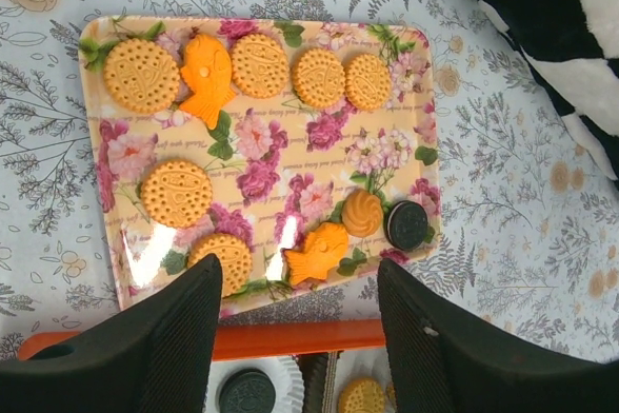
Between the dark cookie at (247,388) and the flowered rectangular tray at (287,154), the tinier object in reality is the dark cookie.
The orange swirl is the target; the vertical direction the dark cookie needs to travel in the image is up.
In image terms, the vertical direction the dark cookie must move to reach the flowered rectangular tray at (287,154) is up.
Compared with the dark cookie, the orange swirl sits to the right in the photo.
